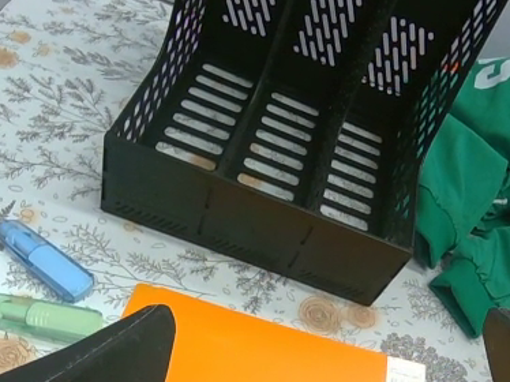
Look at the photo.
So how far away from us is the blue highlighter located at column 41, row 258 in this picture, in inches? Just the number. 15.5
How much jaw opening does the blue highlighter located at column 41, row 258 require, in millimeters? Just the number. 26
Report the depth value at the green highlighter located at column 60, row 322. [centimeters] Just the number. 37.3
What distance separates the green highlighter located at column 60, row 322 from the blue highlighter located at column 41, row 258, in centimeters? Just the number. 5.6
